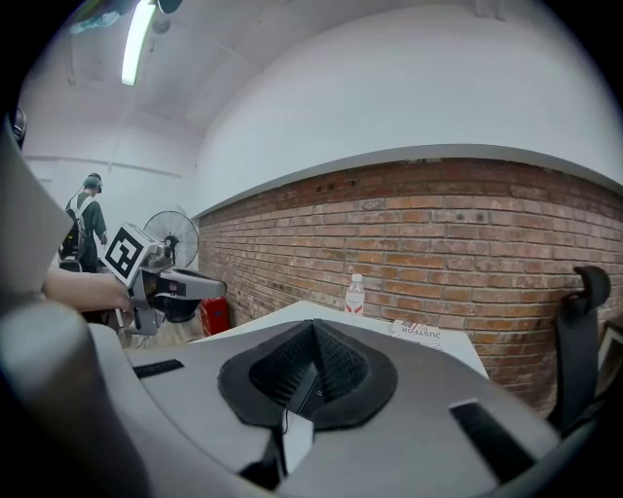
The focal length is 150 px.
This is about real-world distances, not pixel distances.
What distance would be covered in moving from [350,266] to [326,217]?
0.277m

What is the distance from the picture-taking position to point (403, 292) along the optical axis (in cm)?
53.5

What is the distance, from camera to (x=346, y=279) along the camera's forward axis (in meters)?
0.682

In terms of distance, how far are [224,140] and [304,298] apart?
1.886m

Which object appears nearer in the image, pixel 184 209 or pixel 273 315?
pixel 273 315

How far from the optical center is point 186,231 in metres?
2.038

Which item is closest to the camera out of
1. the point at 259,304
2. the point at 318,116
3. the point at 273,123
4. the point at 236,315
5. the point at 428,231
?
the point at 428,231

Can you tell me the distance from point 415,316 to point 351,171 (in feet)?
2.357

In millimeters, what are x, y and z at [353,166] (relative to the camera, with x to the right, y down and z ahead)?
(191, -370, 611)

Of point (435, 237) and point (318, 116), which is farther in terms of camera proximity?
point (318, 116)

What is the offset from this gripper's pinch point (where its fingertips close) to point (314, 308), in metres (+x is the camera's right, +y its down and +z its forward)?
(0.021, 0.260, 0.609)

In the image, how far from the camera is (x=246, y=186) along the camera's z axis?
0.944 m

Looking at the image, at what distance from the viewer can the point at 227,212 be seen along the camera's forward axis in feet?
4.708

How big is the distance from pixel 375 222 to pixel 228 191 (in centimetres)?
118.7

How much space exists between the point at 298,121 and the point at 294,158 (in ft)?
0.834

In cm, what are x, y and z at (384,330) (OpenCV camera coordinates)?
(28.1, 32.4, 49.7)

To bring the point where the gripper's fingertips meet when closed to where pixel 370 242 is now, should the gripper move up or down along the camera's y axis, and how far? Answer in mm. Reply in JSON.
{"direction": "up", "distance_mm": 74}

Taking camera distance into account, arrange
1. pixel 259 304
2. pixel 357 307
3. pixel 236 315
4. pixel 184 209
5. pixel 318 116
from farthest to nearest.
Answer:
pixel 184 209 > pixel 236 315 > pixel 259 304 > pixel 318 116 > pixel 357 307

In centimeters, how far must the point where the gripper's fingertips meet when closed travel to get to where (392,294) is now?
58.9

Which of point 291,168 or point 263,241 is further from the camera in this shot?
point 263,241

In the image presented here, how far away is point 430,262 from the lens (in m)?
0.480

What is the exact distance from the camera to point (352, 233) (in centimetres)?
66.9

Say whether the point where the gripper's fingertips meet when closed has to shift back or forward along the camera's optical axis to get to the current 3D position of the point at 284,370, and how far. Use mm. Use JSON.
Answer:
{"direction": "back", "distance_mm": 38}

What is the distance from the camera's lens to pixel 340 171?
2.309 feet

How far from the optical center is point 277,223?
95.9 centimetres

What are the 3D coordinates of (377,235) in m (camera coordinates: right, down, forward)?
(0.282, -0.050, 0.605)

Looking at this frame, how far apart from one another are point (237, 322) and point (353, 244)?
4.636 ft
